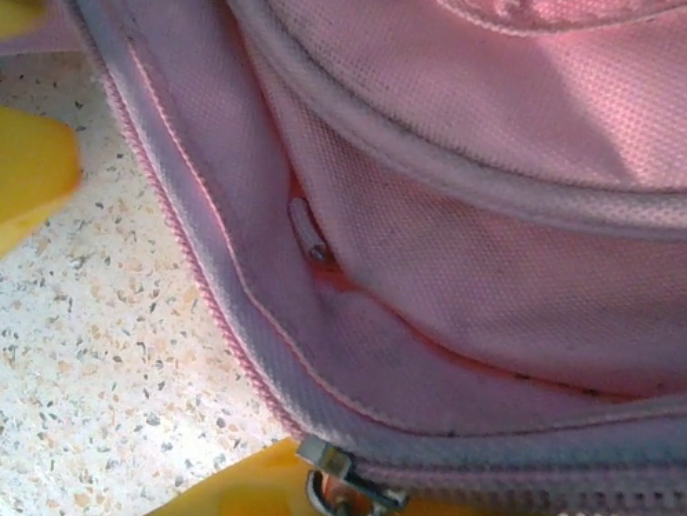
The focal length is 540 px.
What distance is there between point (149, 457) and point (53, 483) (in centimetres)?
3.4

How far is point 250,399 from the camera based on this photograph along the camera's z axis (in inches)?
5.57

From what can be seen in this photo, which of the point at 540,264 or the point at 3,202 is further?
the point at 3,202

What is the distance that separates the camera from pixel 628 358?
0.076 meters

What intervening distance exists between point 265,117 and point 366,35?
2.2cm

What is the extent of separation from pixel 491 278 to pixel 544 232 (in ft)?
0.033

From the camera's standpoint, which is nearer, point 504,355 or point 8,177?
point 504,355

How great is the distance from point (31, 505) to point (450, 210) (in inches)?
6.02

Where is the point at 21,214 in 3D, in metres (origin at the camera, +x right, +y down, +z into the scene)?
(-0.063, -0.009, 0.105)

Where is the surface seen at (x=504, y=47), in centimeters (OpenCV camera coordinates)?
(2.3, -3.0, 7.6)

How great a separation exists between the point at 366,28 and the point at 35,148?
0.238 feet

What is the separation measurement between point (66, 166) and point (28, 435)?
0.094m

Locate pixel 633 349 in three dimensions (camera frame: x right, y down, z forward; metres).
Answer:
(0.041, 0.013, 0.076)

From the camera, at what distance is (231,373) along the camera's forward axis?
5.66 inches

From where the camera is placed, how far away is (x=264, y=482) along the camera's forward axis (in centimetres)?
7.3

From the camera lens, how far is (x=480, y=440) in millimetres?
61

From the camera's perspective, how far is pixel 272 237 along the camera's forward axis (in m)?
0.083

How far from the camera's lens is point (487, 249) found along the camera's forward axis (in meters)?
0.083

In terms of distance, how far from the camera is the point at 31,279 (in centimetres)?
16.4

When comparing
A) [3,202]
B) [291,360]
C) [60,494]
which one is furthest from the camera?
[60,494]

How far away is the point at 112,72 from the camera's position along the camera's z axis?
86 millimetres

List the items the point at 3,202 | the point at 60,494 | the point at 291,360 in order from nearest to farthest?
1. the point at 291,360
2. the point at 3,202
3. the point at 60,494

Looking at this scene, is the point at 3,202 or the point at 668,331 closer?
the point at 668,331
